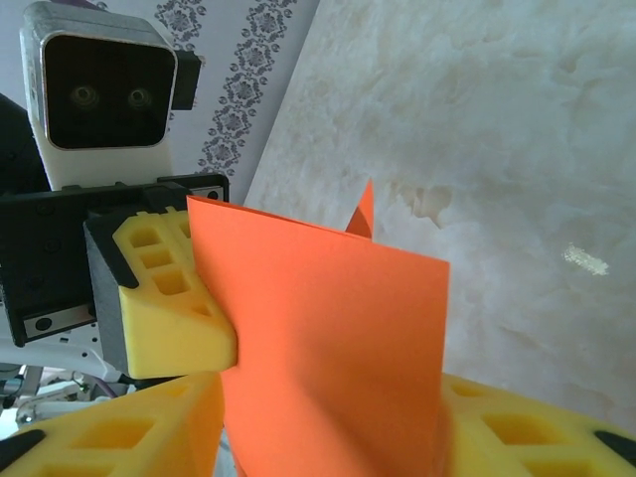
### Camera distance of the point at x=603, y=27?
7.5 inches.

### How much distance separates the camera from the point at x=374, y=195?
13.3 inches.

### Quick one: the point at x=56, y=29 nearer the lens than the point at x=505, y=219?
Yes.

